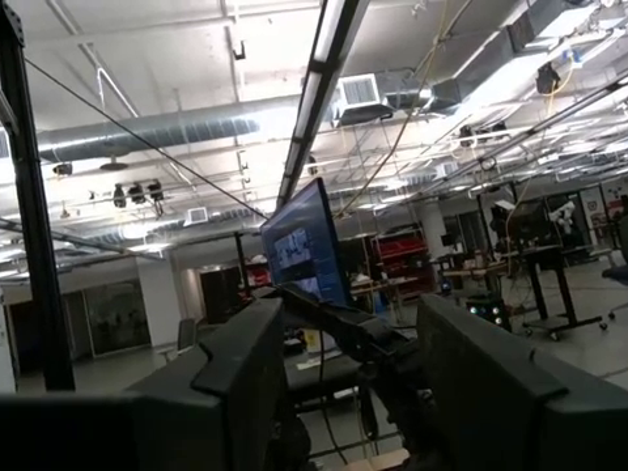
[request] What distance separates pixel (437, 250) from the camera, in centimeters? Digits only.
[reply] 549.3
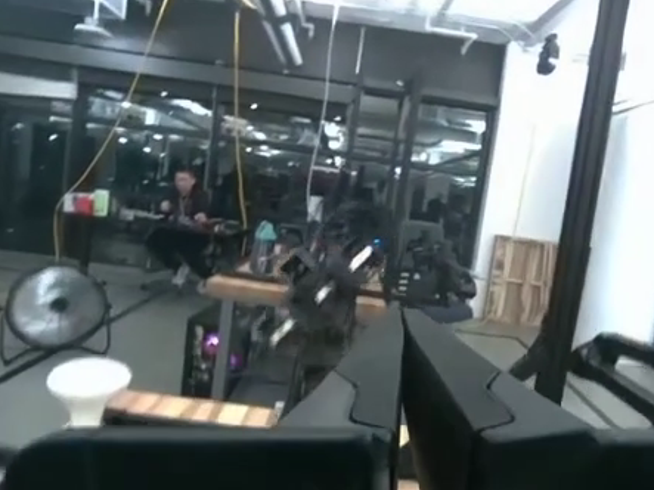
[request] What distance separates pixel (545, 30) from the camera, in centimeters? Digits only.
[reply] 368.6
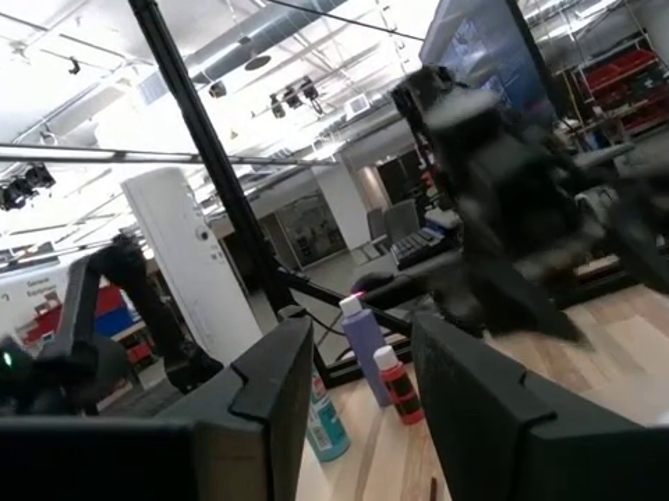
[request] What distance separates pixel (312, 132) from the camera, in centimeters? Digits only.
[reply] 539.6
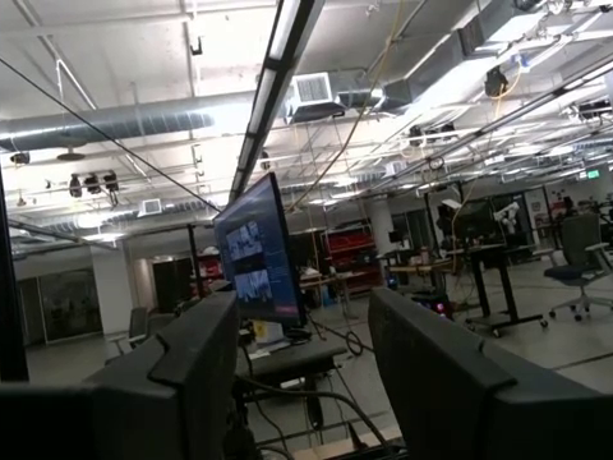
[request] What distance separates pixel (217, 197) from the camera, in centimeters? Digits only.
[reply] 537.9
